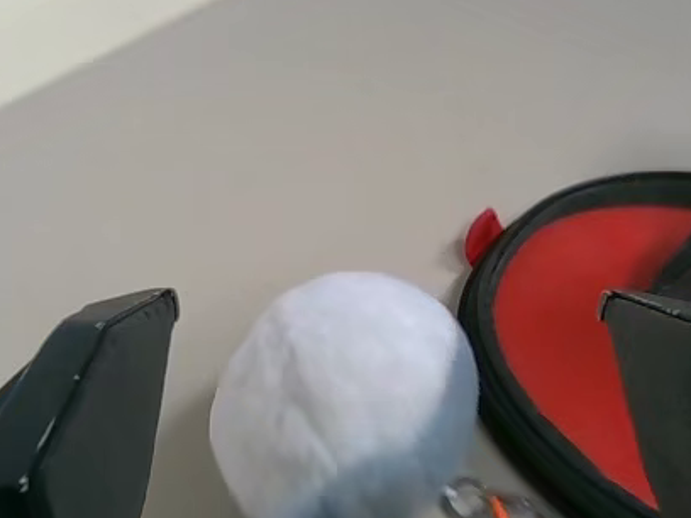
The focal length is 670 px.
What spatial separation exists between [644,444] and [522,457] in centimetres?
11.9

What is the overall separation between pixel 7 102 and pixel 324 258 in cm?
24.6

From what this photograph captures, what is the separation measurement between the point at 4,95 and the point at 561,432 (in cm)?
37.1

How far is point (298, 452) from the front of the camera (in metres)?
0.15

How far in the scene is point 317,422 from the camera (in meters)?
0.15

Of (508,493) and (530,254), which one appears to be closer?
(508,493)

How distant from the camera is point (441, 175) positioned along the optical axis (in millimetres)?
308

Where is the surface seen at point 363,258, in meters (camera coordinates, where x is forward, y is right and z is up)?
(0.271, 0.007, 0.000)

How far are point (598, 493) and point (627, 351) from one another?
0.11 metres

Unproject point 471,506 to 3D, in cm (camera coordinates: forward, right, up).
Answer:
(19.4, 3.7, -7.2)

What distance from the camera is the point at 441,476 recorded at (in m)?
0.17

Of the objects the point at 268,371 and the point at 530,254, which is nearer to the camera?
the point at 268,371

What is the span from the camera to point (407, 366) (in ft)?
0.52

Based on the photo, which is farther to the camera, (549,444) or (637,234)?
(637,234)

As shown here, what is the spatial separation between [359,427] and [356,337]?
2.2 cm

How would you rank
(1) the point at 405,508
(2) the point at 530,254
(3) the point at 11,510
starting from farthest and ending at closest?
(2) the point at 530,254, (1) the point at 405,508, (3) the point at 11,510

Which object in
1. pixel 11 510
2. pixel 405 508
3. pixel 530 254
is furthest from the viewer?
pixel 530 254

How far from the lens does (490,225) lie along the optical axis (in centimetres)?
26.9

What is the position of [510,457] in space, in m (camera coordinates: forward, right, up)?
(0.206, 0.051, -0.061)

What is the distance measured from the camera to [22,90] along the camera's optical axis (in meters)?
0.40

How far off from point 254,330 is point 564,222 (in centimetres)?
15.2

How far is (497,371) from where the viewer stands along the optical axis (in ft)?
0.71

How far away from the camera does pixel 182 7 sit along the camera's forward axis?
0.48 meters
